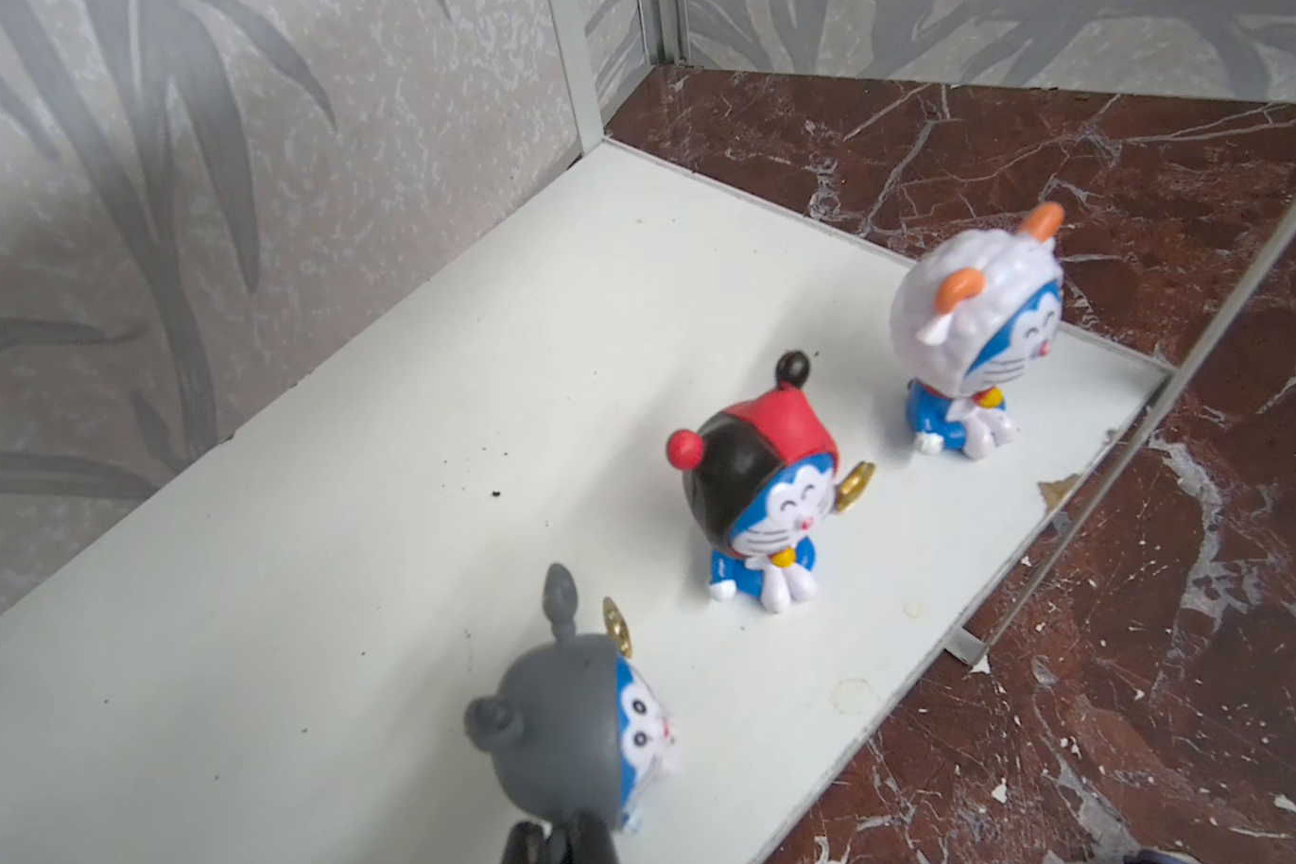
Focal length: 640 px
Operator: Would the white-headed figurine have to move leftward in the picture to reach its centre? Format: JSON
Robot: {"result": "yes"}
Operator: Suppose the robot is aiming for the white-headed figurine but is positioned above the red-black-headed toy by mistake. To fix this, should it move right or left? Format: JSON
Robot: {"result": "right"}
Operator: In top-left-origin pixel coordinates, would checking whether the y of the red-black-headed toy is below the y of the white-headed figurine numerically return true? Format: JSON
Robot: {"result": "no"}
